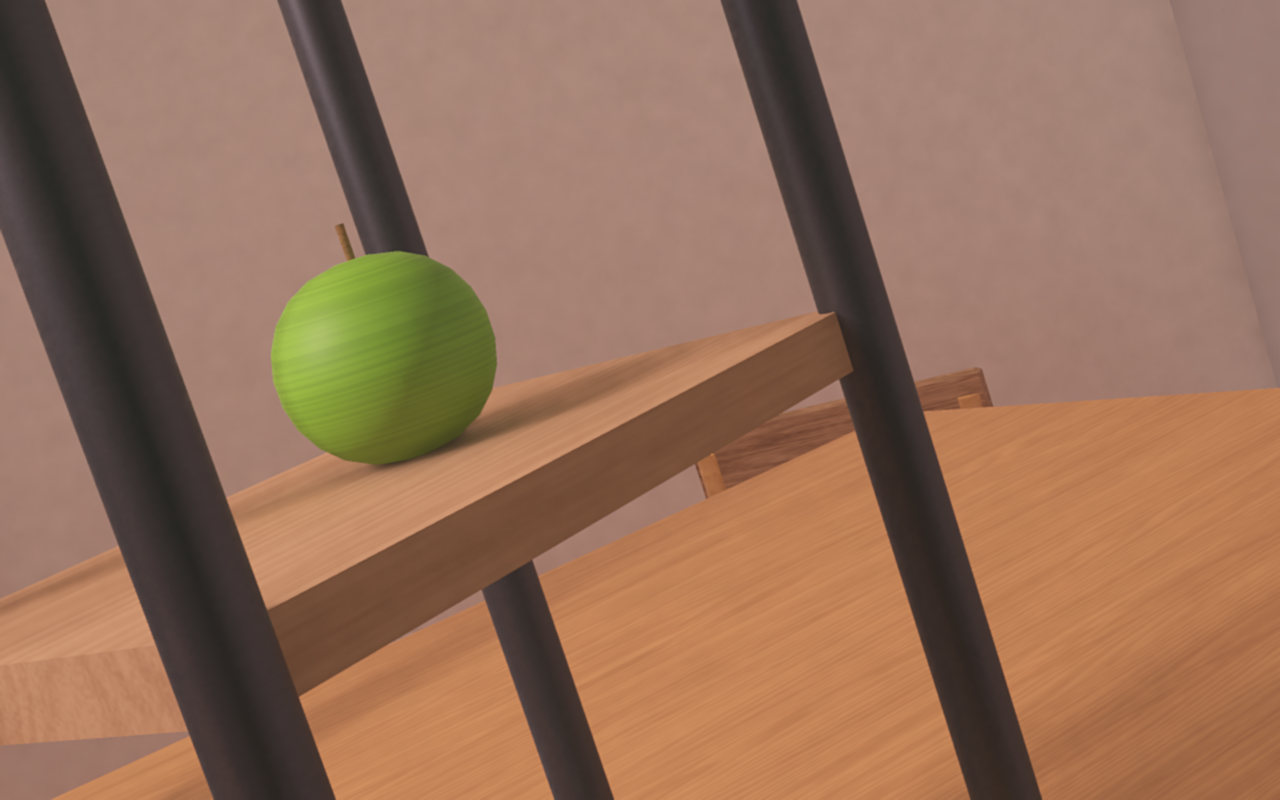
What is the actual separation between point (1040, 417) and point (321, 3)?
3.054ft

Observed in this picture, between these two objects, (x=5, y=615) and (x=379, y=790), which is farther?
(x=379, y=790)

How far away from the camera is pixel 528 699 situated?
61.9cm

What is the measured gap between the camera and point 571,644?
1.18 metres

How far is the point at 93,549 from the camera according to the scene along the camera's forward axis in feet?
11.57

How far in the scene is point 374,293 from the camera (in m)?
0.46

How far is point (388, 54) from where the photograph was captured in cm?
367.4

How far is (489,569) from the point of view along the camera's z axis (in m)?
0.38

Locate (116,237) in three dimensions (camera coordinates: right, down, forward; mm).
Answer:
(-91, -28, 306)

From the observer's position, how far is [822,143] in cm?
49.1

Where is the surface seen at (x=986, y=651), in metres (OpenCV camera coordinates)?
(0.101, 0.073, 0.512)

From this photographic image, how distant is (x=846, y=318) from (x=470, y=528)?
163mm

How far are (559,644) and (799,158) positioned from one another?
21.5cm

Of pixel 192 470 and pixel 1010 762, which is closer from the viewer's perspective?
pixel 192 470

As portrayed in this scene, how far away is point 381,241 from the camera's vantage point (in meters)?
0.59

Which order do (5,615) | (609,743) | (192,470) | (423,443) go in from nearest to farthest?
1. (192,470)
2. (5,615)
3. (423,443)
4. (609,743)

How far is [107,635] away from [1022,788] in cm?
27.9

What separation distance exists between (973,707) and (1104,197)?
3873 mm

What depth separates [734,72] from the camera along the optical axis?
12.827 ft

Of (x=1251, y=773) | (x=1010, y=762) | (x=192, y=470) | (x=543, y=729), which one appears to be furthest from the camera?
(x=1251, y=773)

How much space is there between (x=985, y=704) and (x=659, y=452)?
5.86 inches

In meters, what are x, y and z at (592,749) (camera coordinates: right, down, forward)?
(-0.017, 0.124, 0.625)
